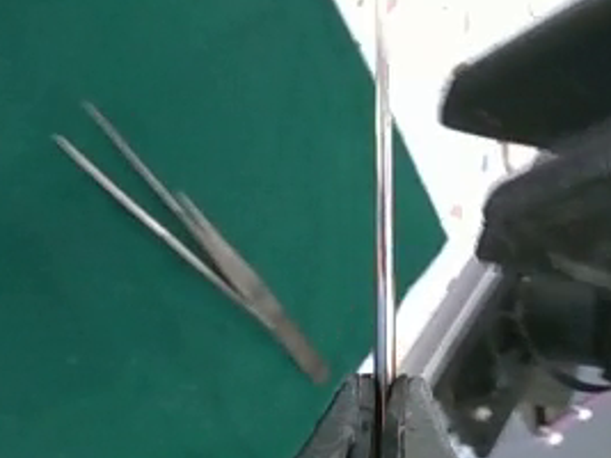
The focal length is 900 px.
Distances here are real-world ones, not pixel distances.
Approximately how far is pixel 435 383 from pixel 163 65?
0.245 m

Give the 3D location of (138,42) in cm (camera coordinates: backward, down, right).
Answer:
(-35.9, -7.2, -6.4)

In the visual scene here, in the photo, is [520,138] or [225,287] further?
[225,287]

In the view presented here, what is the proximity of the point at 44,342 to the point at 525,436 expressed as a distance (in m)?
0.364

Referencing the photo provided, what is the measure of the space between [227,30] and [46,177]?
104 mm

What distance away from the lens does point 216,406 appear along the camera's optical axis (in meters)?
0.392

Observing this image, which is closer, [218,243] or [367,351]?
[218,243]

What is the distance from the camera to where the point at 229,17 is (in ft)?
1.282

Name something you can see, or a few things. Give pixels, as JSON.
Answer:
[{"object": "slim silver instrument", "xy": [381, 136]}]

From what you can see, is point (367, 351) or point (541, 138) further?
point (367, 351)

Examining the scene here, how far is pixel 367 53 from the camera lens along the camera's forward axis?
18.07 inches

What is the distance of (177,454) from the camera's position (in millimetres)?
377

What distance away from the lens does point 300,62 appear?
42.2 cm

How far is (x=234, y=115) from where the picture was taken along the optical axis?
0.395m

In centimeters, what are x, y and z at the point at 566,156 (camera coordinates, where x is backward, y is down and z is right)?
(-13.7, -1.1, 4.1)

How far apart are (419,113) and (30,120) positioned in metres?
0.230

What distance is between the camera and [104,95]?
34.9 cm

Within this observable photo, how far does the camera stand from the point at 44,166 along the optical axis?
333 mm
